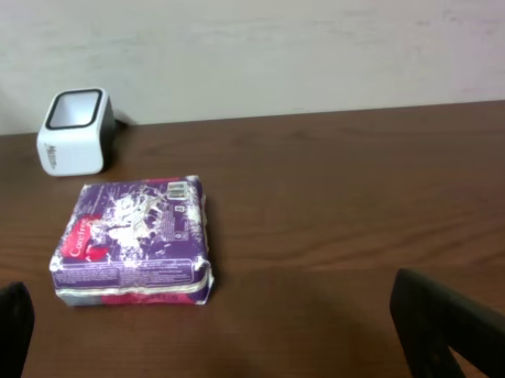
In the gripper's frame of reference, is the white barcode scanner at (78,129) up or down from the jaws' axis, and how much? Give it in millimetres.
down by 64 millimeters
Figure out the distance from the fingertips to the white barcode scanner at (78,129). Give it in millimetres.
421 millimeters
